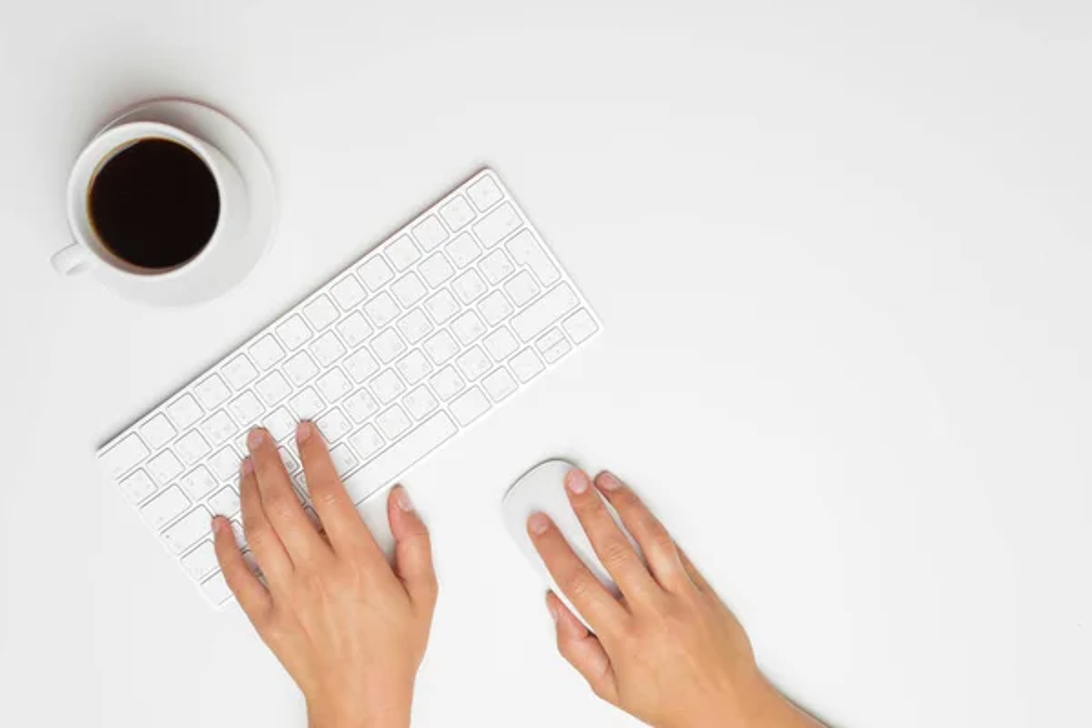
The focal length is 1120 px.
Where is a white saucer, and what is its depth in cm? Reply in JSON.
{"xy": [246, 170], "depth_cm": 62.0}
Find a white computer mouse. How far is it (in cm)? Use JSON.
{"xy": [561, 514], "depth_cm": 66.7}
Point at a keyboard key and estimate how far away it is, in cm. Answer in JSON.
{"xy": [401, 455], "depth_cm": 65.0}
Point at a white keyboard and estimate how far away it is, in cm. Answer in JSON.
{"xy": [361, 370], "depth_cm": 64.5}
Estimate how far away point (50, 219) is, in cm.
64.5
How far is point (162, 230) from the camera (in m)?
0.606
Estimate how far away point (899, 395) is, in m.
0.675
